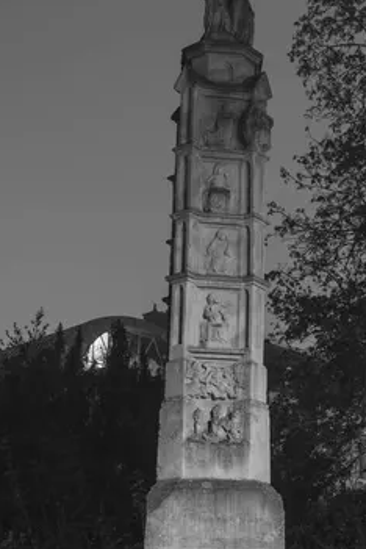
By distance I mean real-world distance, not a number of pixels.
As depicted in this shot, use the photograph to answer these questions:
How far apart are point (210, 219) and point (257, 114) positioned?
1.17m

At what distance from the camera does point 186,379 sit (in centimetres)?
900

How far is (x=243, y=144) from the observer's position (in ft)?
32.3

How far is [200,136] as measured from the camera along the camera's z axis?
9.83 metres

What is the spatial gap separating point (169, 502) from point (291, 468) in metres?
8.28

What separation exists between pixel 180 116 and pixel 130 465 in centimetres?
1010

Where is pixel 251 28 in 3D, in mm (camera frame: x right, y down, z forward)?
(684, -2452, 10461)

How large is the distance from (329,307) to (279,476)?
3.20m

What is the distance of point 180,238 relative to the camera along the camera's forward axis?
944cm

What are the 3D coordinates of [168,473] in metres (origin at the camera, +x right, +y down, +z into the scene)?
(-0.13, 1.71, 8.72)

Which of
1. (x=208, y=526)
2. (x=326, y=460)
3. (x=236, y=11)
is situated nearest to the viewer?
(x=208, y=526)

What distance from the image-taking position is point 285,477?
1629cm

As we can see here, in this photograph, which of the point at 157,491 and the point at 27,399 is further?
the point at 27,399

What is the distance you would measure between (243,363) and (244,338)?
9.2 inches

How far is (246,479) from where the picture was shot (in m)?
8.73

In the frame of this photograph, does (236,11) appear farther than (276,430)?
No

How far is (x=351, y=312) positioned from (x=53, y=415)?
228 inches

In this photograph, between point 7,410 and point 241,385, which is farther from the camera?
point 7,410

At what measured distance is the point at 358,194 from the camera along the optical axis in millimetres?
18075

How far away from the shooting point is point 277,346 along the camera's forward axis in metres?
19.4

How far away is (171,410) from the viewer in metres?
8.94

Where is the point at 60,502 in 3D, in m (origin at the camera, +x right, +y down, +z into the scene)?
(-2.01, 3.74, 16.63)

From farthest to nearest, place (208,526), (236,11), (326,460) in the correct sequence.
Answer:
1. (326,460)
2. (236,11)
3. (208,526)
